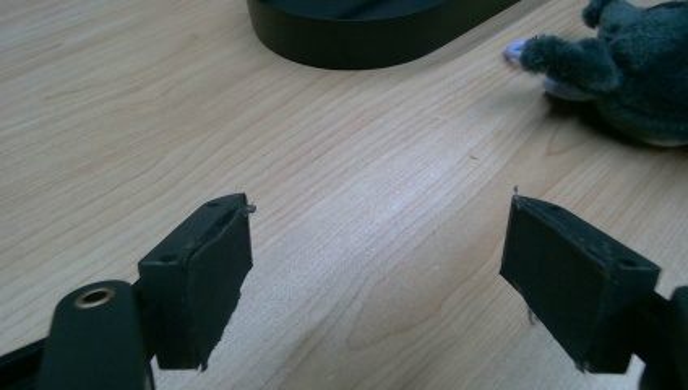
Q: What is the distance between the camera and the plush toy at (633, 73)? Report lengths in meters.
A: 0.147m
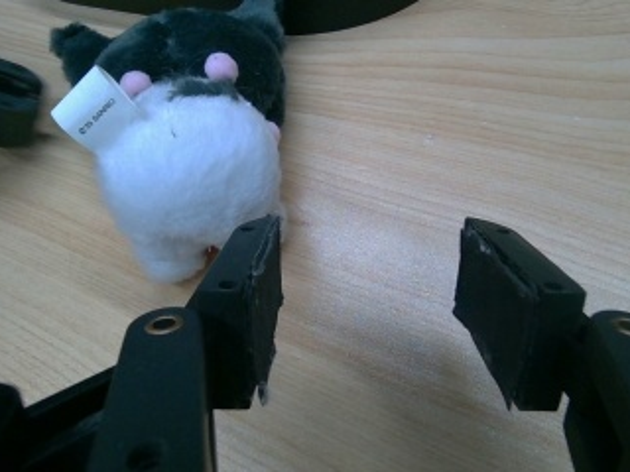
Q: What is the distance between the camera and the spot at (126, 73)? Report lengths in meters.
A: 0.135m
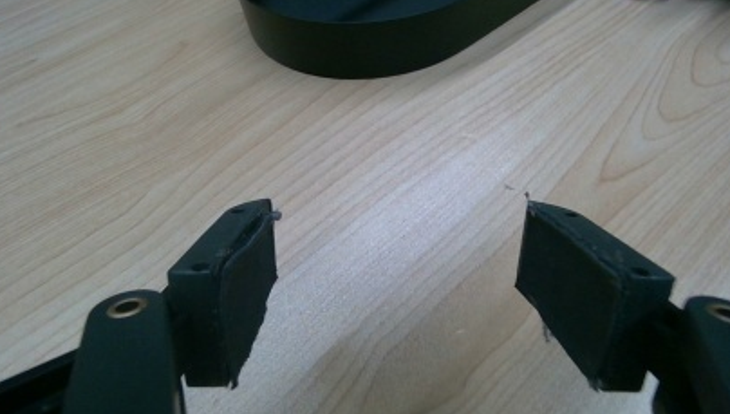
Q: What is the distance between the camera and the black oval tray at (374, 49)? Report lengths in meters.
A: 0.186m
